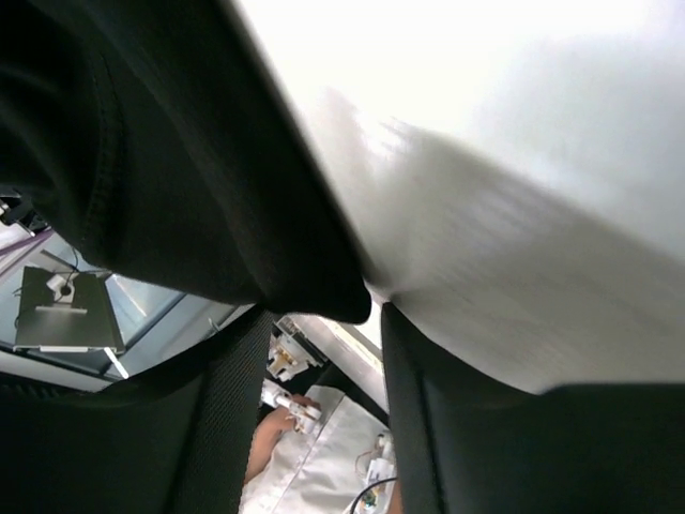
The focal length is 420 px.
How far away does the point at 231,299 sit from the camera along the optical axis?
153 mm

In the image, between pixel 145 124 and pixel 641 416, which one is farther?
pixel 145 124

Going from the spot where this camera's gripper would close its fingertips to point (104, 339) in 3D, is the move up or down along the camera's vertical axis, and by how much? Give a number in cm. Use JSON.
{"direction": "down", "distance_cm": 15.3}

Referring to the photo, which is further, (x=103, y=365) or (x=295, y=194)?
(x=103, y=365)

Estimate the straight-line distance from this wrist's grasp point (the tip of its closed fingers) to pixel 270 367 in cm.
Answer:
108.1

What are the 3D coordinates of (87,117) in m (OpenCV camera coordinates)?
(-0.085, -0.049, 0.138)

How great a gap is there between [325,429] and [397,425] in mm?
1114

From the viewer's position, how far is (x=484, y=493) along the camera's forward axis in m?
0.051

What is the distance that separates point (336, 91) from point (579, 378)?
7.4 centimetres

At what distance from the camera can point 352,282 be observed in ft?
0.460

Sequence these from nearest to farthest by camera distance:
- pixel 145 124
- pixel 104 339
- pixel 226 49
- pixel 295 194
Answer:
pixel 226 49 < pixel 295 194 < pixel 145 124 < pixel 104 339

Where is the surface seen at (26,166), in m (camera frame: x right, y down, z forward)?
(-0.127, -0.039, 0.166)

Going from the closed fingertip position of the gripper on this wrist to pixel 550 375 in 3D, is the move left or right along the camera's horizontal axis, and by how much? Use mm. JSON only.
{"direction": "right", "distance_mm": 54}

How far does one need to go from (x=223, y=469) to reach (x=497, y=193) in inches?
2.94

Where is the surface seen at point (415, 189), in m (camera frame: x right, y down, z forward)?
(0.013, -0.013, 0.076)

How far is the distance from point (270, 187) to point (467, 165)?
0.191 feet

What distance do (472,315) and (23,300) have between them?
3.583 ft

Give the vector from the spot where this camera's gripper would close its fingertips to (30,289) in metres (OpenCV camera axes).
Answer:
(-0.702, 0.043, 0.790)

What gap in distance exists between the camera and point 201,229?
0.470 feet

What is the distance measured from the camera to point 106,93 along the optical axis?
12.9cm

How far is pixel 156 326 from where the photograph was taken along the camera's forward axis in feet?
12.563

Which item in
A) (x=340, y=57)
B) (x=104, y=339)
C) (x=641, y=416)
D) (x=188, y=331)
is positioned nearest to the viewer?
(x=641, y=416)

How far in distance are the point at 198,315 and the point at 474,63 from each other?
4155mm

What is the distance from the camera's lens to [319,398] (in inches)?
46.11

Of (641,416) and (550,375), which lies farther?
(550,375)

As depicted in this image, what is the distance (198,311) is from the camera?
394.1 centimetres

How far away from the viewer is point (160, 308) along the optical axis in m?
3.839
